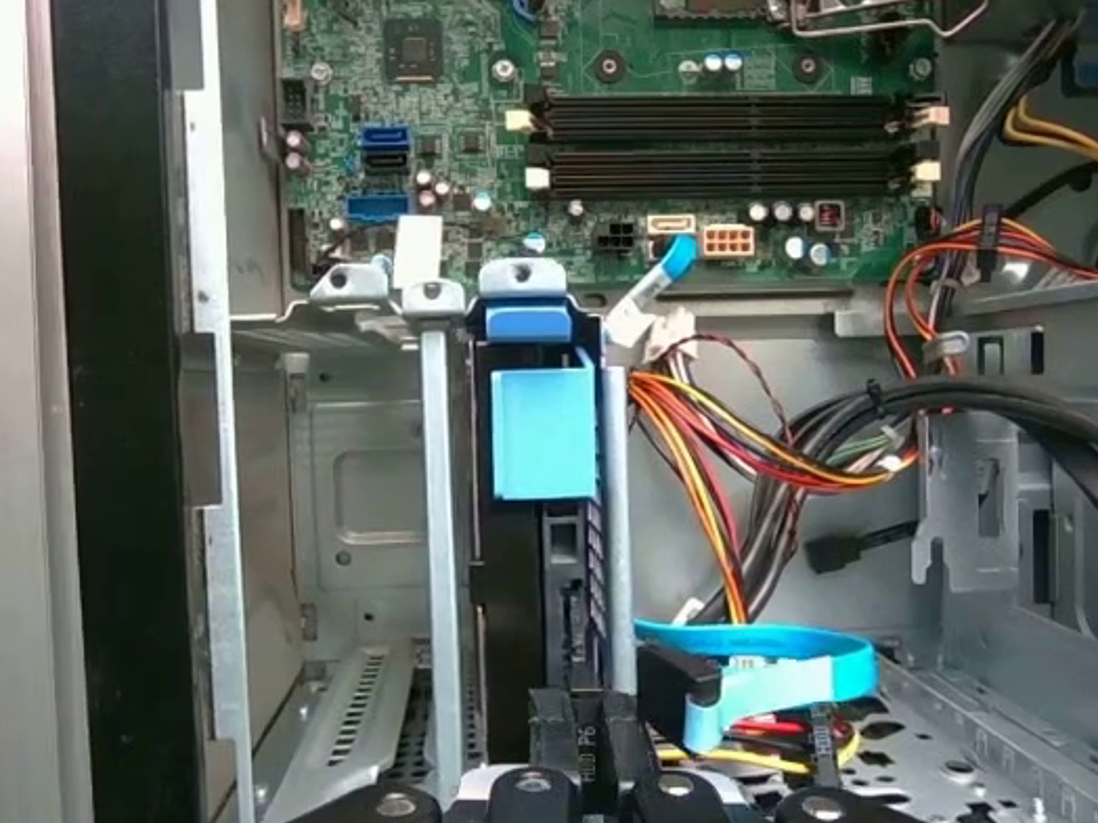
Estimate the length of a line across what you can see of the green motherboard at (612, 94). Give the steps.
Actual size ~ 23.4 cm
Endpoints: (283, 94), (920, 94)
Size in the image = 920 - 283 = 637 px
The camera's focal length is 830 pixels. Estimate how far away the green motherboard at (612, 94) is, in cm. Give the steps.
Depth = focal length * actual size / size in the image = 830 * 23.4 / 637 = 30.5 cm
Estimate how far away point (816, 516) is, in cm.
33.1
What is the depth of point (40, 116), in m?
0.311
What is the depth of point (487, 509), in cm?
17.1
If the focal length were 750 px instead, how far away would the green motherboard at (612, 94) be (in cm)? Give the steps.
Depth = focal length * actual size / size in the image = 750 * 23.4 / 637 = 27.6 cm
